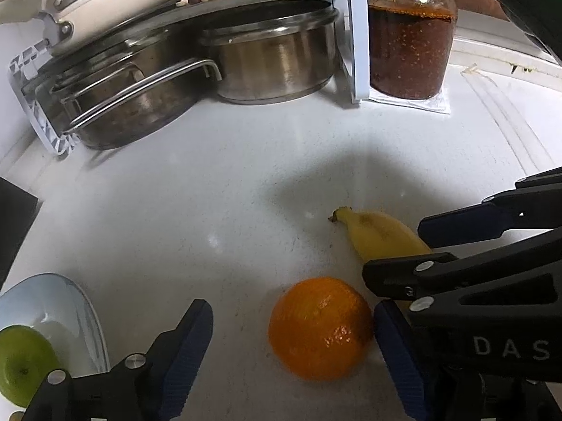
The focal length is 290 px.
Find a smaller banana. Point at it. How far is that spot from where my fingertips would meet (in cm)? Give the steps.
Where the fingertips would meet: pixel (292, 305), depth ≈ 13.1 cm
Smaller banana: pixel (376, 234), depth ≈ 14.7 cm
Ahead = object depth − fingertip depth = 14.7 − 13.1 = 1.6 cm
Right of the fingertips ≈ 4.4 cm
Down from the fingertips ≈ -3.2 cm
Distance = √(ahead² + right² + down²) = √(1.6² + 4.4² + (-3.2)²) = 5.7 cm
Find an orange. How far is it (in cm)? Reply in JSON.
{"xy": [321, 323], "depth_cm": 11.0}
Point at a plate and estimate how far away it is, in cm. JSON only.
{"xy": [50, 303], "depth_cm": 14.8}
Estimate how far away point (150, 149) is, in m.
0.27
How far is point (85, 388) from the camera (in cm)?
6.1
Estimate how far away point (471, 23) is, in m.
0.28
